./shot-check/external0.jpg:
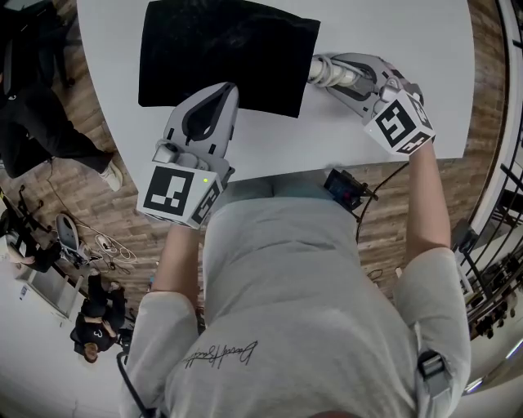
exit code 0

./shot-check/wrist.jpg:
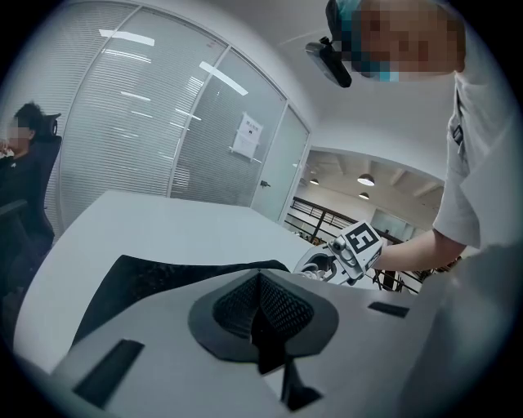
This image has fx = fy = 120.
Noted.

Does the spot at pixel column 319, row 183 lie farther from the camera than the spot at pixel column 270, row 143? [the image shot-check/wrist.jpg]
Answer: Yes
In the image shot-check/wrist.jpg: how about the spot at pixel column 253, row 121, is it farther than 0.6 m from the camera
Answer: Yes
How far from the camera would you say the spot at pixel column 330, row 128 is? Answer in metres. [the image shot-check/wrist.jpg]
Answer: It's 2.15 m away.
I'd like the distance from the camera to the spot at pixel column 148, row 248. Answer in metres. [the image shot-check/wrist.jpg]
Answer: Depth: 0.25 m.
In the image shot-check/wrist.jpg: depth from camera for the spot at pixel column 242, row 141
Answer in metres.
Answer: It's about 1.35 m away.
